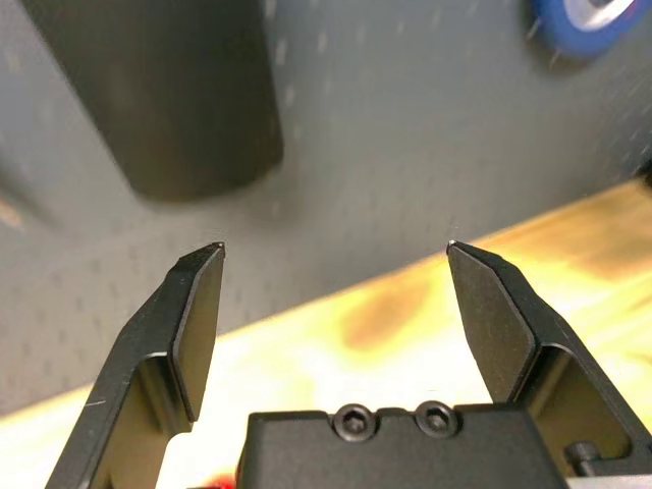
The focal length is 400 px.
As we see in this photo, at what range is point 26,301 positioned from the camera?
0.250m

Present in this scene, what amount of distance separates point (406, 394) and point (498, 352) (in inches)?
7.82

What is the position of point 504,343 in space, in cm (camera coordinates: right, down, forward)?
(4.4, 2.3, 9.7)

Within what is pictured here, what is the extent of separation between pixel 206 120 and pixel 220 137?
1.2 centimetres

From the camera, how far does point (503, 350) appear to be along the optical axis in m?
0.097

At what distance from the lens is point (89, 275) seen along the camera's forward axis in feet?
0.830

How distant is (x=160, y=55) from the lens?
188 millimetres

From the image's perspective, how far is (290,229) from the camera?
28.7cm

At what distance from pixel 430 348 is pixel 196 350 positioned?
24.6 centimetres

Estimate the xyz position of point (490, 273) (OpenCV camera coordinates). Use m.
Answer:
(0.043, 0.007, 0.105)

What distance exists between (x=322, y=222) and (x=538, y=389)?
0.215 meters

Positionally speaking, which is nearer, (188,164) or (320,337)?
(188,164)

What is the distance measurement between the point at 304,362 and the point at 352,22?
0.230 metres

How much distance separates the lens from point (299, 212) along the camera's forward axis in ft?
0.914

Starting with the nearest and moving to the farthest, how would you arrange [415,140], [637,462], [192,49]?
[637,462] < [192,49] < [415,140]

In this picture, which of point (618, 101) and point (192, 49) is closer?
point (192, 49)

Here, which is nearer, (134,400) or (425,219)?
(134,400)

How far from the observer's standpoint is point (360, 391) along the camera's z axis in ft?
0.939

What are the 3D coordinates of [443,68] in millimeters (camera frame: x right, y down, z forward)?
(74, -111, 247)

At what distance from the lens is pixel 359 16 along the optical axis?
21.0cm

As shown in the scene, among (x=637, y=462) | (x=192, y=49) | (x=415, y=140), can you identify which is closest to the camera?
(x=637, y=462)

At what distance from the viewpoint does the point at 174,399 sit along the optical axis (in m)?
0.084

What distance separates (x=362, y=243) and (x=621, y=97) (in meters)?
0.243
